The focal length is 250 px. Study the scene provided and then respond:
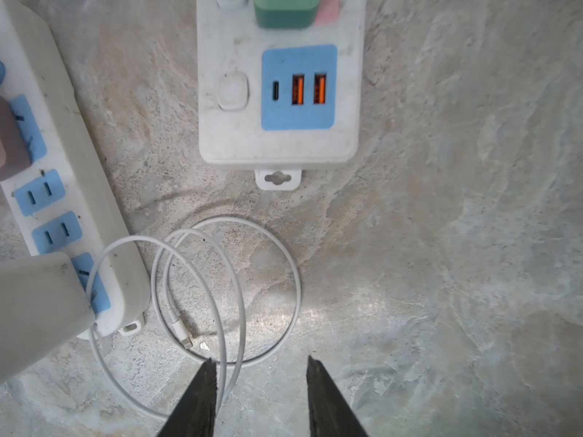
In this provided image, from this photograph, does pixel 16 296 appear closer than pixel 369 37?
Yes

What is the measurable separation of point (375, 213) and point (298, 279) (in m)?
0.06

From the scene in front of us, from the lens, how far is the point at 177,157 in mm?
155

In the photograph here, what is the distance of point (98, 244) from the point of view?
0.450 ft

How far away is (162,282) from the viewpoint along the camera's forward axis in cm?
16.3

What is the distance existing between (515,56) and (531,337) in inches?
5.72

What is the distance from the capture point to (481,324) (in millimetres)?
158

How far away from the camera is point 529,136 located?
15.0cm

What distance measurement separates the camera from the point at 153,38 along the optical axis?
5.92 inches

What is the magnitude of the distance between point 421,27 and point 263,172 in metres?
0.11

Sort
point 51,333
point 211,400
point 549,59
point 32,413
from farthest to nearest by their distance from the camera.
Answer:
point 32,413 → point 549,59 → point 51,333 → point 211,400

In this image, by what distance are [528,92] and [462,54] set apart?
0.04 meters

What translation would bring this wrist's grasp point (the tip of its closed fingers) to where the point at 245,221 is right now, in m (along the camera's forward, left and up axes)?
(0.063, 0.020, 0.053)

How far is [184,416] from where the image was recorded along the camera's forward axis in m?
0.06

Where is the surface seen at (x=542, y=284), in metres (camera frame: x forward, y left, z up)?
(0.155, -0.141, -0.035)

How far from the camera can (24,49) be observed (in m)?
0.13

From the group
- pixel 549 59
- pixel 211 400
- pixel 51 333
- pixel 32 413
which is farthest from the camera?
pixel 32 413

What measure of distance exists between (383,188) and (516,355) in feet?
0.40

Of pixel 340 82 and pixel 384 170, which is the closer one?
pixel 340 82

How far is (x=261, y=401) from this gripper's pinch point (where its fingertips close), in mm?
99

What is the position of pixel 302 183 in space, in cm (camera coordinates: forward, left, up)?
(15.5, -0.6, 1.9)

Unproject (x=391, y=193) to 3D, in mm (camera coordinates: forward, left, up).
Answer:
(154, -58, 13)

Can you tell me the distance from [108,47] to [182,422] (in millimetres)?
200

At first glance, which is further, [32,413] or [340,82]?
[32,413]

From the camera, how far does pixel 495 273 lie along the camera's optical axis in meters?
0.16

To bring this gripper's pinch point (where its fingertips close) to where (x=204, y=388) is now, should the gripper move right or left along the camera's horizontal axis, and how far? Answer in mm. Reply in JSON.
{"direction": "left", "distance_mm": 17}

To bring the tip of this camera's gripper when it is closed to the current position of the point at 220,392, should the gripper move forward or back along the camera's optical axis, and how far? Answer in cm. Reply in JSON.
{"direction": "forward", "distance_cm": 4.4}
